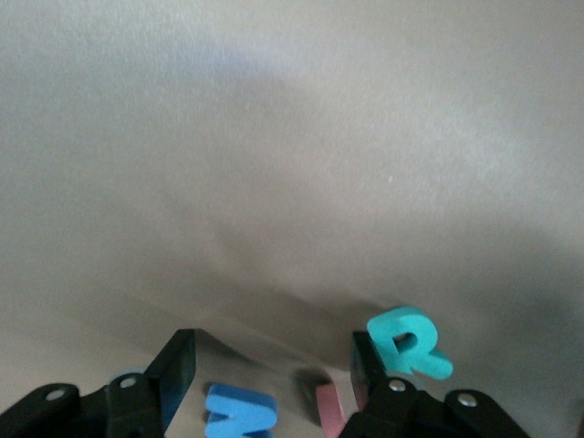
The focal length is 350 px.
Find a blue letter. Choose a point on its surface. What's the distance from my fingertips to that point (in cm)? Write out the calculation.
Where the fingertips would meet: pixel (272, 356), depth ≈ 16.4 cm
Blue letter: pixel (239, 413), depth ≈ 15.2 cm
Ahead = object depth − fingertip depth = 15.2 − 16.4 = -1.2 cm
Right of the fingertips ≈ -1.4 cm
Down from the fingertips ≈ 2.0 cm
Straight-line distance = √(ahead² + right² + down²) = √((-1.2)² + (-1.4)² + 2.0²) = 2.7 cm
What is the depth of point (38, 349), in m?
0.155
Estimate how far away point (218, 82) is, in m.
0.128
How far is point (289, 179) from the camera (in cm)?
13.6
